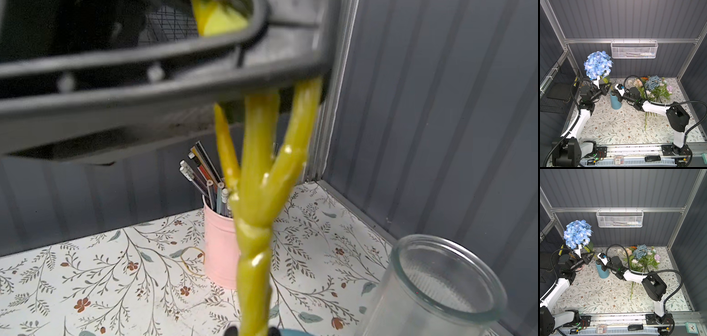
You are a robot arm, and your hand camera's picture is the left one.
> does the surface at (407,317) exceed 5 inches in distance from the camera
yep
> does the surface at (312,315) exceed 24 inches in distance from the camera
nope
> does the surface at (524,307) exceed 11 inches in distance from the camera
yep
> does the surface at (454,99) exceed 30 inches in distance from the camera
nope
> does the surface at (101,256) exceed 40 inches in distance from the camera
nope
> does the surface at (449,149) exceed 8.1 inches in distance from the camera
yep
